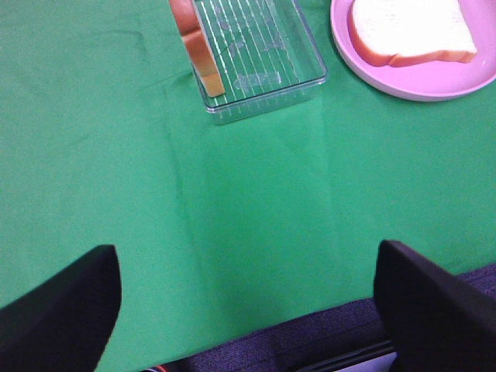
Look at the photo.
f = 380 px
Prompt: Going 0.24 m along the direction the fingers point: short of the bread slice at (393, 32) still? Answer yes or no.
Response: yes

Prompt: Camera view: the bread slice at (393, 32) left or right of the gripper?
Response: Relative to the gripper, the bread slice at (393, 32) is on the right.

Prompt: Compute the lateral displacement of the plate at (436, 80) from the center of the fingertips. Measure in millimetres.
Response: Laterally, the plate at (436, 80) lies away from the gripper tips by 222 mm right.

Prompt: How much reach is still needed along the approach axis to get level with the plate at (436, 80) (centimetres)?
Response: Measured along the approach axis, the fingertips are short of the plate at (436, 80) by 34.4 cm.

